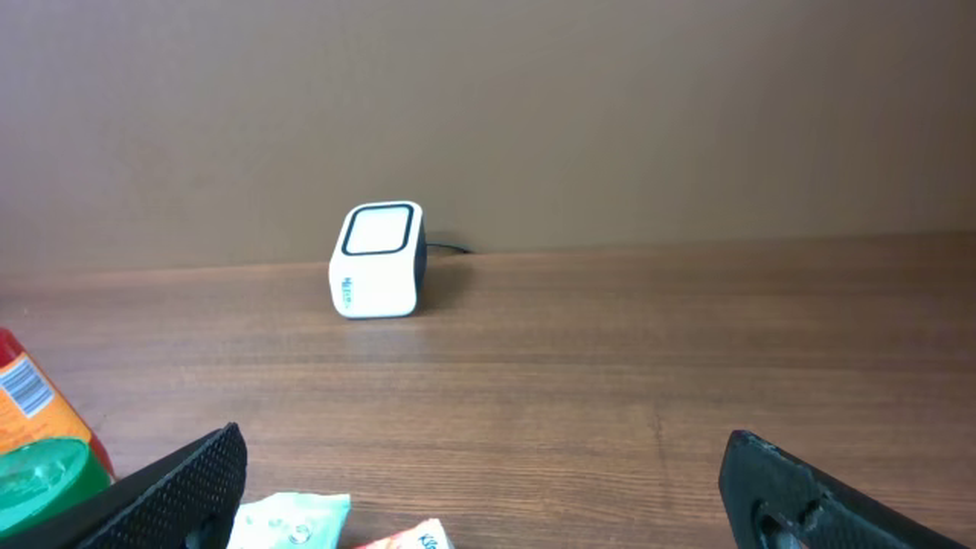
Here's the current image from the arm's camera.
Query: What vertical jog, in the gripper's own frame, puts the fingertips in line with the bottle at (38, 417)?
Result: Down: 0.122 meters
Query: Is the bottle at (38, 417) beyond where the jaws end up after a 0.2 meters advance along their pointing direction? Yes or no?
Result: No
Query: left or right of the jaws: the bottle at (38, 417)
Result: Left
